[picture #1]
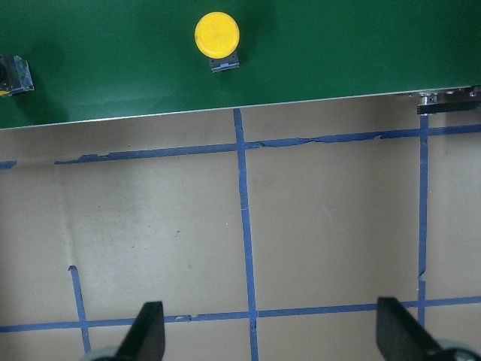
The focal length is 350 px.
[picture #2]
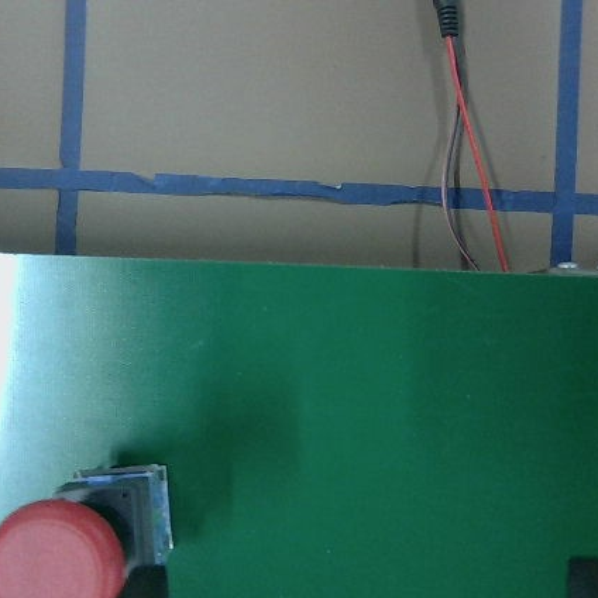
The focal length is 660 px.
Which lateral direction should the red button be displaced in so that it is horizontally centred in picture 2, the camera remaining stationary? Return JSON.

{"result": "right"}

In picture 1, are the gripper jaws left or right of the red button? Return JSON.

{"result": "right"}

